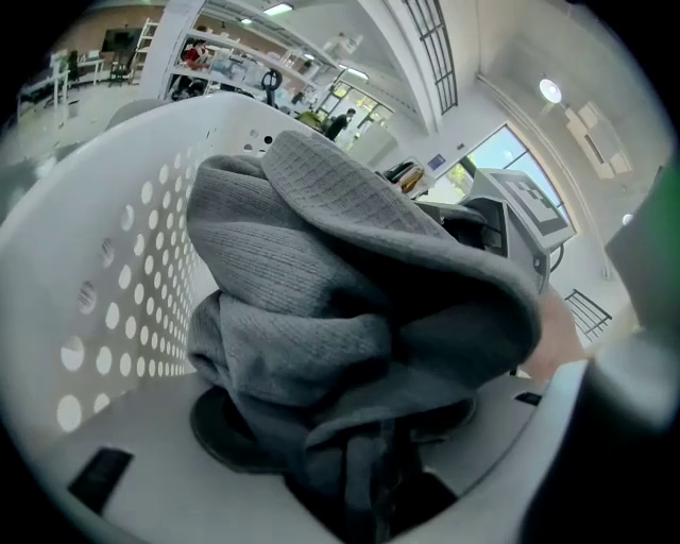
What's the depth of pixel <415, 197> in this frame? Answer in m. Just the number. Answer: 4.11
